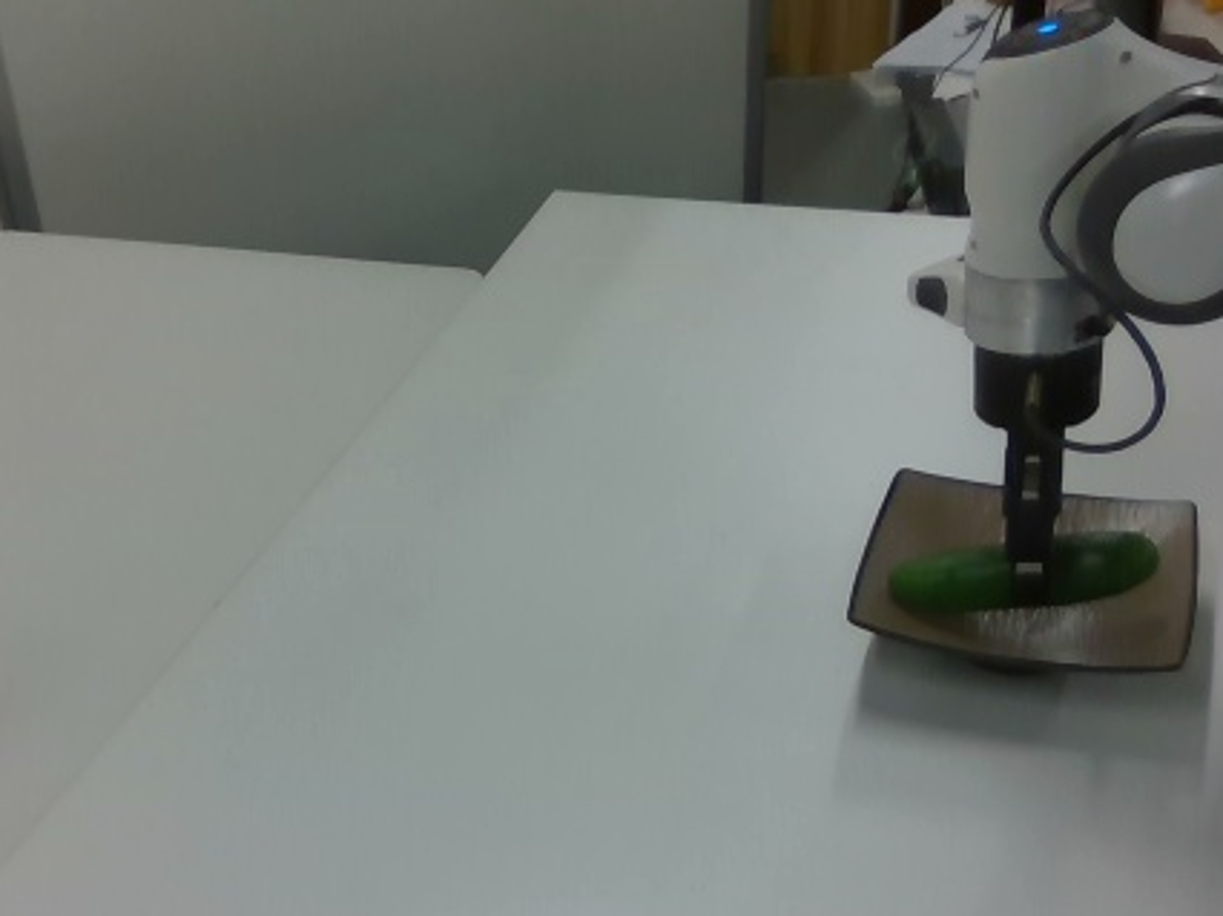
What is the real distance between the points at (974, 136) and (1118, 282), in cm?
14.1
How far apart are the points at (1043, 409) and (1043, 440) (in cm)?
2.1
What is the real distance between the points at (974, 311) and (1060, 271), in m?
0.060
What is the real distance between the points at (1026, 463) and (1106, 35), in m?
0.253
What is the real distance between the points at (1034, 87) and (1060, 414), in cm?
20.0
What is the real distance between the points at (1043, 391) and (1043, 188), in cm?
12.8
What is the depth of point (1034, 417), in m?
1.059
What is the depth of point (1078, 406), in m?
1.057
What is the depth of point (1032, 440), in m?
1.068
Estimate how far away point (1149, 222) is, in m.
0.879
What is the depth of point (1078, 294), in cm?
100.9
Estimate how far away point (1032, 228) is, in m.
0.994
